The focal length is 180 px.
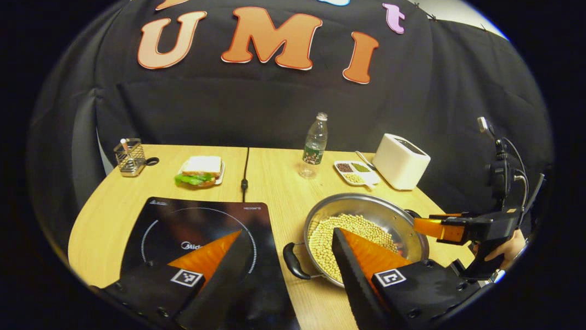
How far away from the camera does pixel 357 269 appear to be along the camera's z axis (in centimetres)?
8.4

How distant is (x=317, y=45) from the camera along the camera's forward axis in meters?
0.51

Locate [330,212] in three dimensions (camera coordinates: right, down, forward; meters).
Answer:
(0.083, 0.120, 0.370)

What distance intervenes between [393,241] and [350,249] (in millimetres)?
313

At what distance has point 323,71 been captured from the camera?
58.6 cm

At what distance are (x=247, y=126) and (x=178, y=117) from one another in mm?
295

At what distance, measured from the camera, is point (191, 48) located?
1.365 ft

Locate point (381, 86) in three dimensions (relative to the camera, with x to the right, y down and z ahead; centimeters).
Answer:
(42.3, -41.5, 67.4)

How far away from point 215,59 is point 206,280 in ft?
2.20

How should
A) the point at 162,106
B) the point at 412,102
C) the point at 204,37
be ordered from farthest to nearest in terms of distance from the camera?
the point at 412,102 → the point at 162,106 → the point at 204,37

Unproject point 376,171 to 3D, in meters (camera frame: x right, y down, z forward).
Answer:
(0.348, 0.035, 0.674)

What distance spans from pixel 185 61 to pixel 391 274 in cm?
75.7

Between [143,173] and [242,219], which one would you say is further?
[143,173]

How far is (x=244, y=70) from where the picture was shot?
1.711 feet

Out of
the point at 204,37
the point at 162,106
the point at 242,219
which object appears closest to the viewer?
the point at 242,219

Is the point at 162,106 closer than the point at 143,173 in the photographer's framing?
No

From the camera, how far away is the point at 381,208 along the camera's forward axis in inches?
14.78

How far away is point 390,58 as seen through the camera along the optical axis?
57.6 centimetres

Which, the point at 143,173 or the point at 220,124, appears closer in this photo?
the point at 143,173

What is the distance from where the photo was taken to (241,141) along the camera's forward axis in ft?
2.27

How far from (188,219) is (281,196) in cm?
24.6

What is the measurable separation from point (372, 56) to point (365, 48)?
51mm

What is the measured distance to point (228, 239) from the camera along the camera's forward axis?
0.13 m
